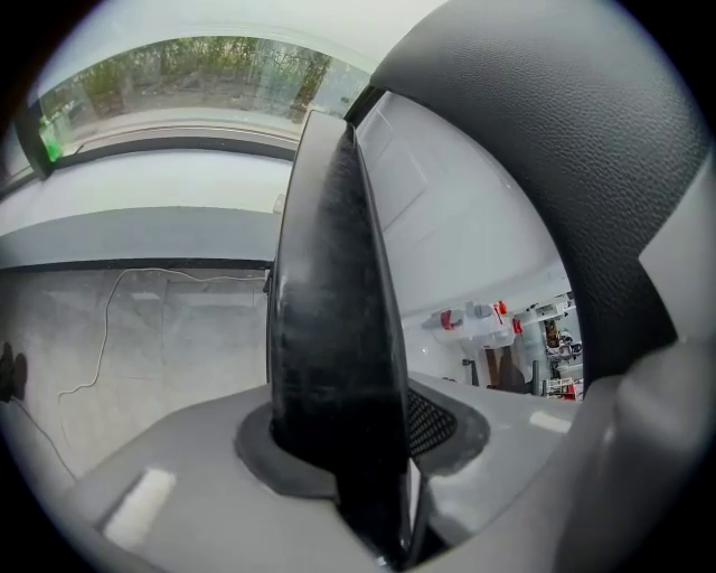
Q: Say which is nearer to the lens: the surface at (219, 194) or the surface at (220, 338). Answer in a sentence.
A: The surface at (219, 194) is nearer.
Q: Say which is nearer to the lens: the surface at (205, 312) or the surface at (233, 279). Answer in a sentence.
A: The surface at (205, 312) is nearer.
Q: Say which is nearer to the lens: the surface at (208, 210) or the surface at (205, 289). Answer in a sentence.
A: The surface at (208, 210) is nearer.
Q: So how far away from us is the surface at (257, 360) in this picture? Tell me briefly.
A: 64.5 centimeters or so.
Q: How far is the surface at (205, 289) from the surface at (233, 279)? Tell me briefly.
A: 13.7 centimeters or so.
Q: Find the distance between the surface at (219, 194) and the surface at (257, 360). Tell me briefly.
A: roughly 65.5 centimeters
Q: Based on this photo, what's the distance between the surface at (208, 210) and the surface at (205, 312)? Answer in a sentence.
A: It comes to 47.9 centimeters.
